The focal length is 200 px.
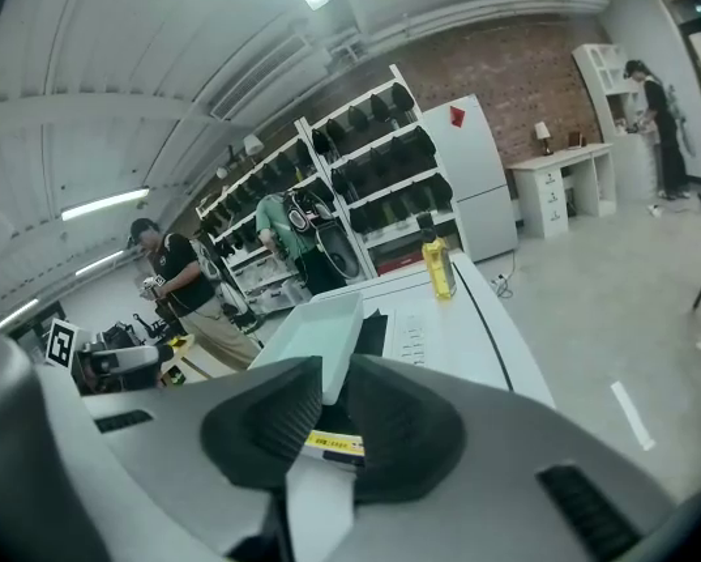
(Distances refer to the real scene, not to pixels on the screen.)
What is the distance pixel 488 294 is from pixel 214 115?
8.623ft

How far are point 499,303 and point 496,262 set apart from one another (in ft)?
5.390

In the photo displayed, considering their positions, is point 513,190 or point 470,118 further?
point 513,190

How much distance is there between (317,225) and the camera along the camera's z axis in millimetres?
1389

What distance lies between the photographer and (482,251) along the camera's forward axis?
1.628 metres

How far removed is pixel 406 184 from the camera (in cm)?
146.3

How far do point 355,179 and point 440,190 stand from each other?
2.378ft

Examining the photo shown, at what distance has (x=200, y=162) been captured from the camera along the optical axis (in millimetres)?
2380

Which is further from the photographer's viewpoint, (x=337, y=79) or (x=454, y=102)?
(x=337, y=79)

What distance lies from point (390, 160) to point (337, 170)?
472 millimetres

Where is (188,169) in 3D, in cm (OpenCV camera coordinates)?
(-268.3, -181.4, 233.3)

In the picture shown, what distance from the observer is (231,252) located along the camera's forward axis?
235.7 cm

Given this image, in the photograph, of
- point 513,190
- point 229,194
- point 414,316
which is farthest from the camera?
point 229,194

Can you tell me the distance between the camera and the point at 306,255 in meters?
1.382

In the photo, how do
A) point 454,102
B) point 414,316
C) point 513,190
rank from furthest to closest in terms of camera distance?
point 513,190 > point 454,102 > point 414,316

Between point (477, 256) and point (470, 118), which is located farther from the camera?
point (477, 256)

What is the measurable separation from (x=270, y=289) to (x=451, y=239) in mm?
2153

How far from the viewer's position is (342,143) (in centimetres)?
152.7

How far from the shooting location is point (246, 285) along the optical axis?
8.546ft

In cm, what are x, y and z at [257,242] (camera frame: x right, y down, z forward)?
(-112.9, -45.9, 220.2)

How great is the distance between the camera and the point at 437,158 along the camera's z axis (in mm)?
1324

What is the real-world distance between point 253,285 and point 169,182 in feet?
7.991

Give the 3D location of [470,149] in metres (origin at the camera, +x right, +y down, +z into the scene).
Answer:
(0.988, -1.026, 1.252)
